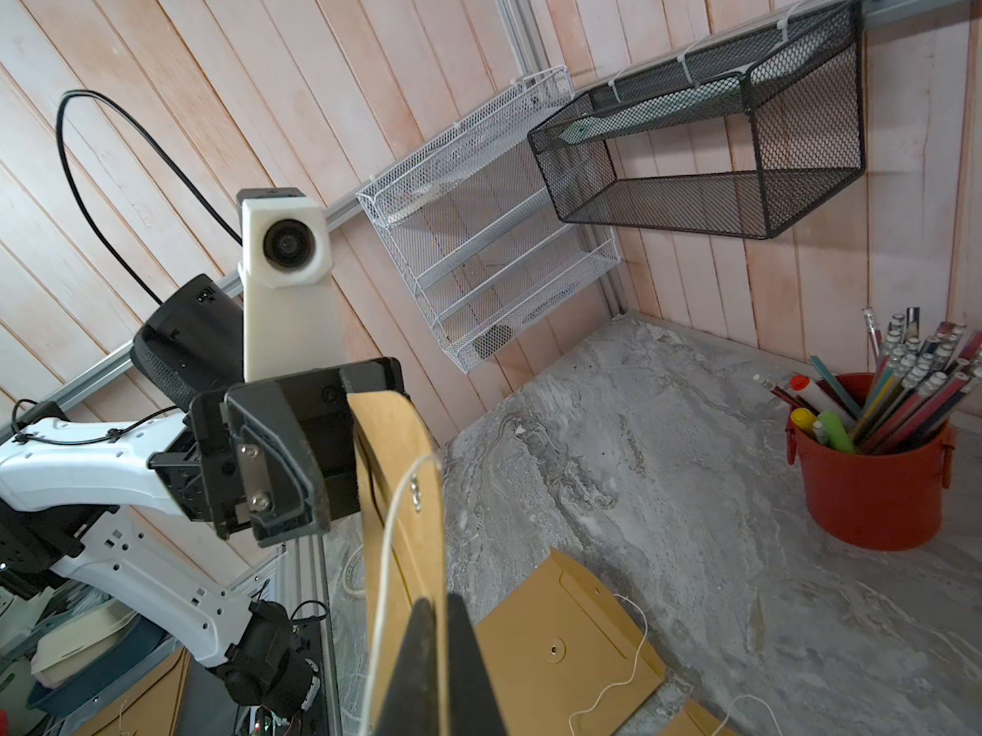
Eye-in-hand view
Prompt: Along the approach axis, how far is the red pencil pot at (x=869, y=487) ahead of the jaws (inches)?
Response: 8.8 in more.

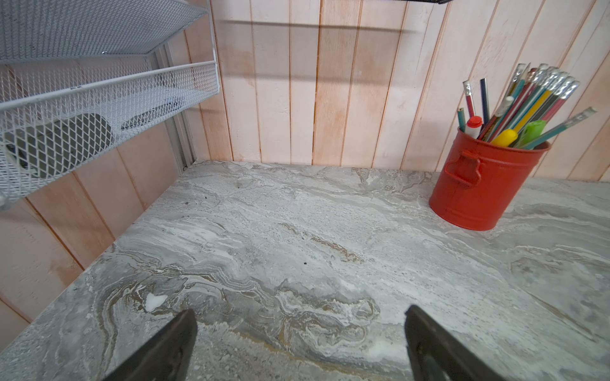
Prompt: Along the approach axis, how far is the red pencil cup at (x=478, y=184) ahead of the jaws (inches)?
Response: 7.4 in more.

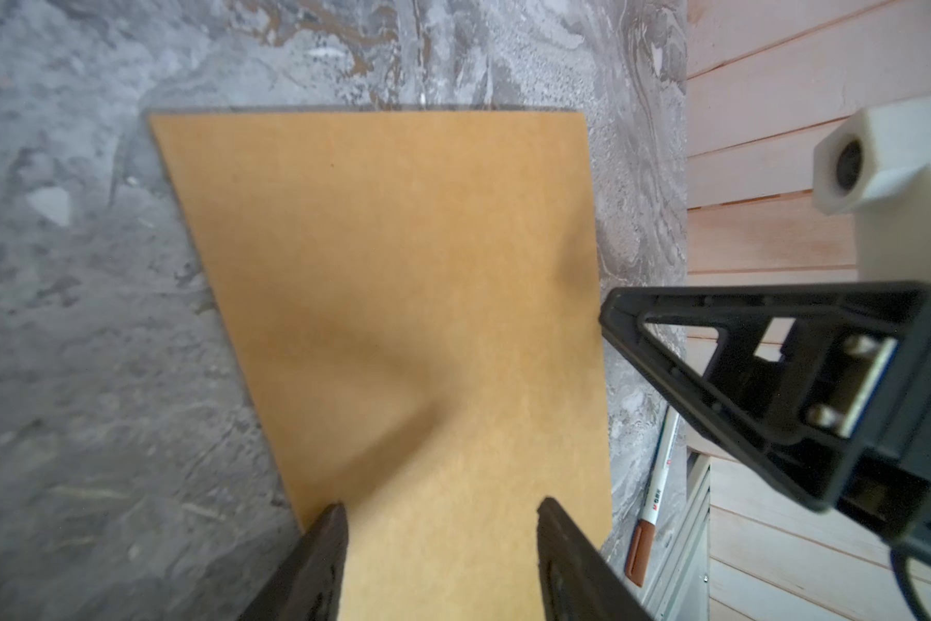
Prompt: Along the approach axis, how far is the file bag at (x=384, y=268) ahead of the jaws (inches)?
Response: 1.3 in more.

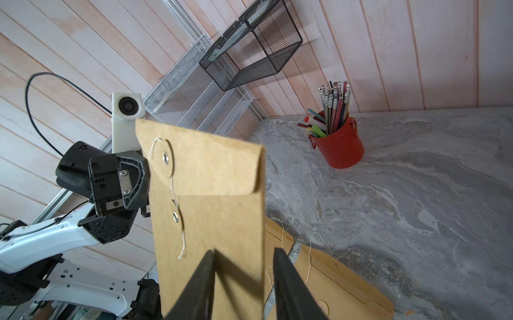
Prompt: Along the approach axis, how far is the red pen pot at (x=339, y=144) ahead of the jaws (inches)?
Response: 12.5 in more.

